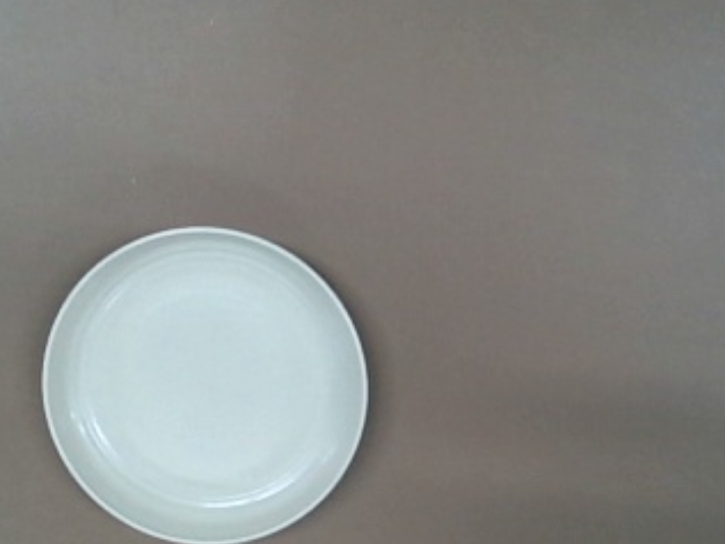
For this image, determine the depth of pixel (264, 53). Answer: 53.5 cm
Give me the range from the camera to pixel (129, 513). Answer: 55.1 cm
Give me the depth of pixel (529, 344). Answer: 55.7 cm
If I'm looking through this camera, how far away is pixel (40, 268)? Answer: 54.6 cm
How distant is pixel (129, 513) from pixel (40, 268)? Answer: 16.5 cm
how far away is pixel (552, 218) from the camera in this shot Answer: 54.9 cm
